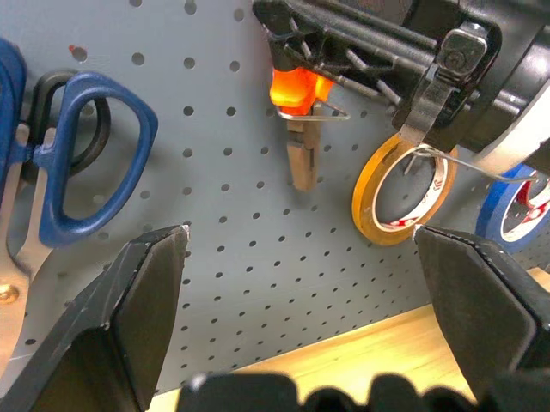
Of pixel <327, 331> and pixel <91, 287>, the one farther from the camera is pixel <327, 331>.
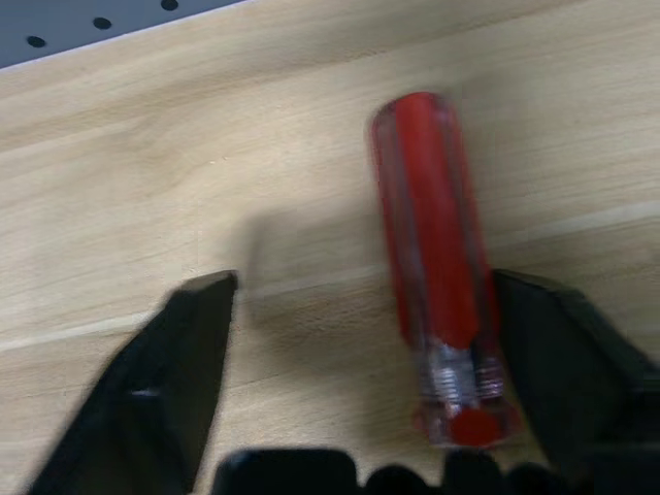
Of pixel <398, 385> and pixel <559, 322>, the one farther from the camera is pixel <398, 385>.
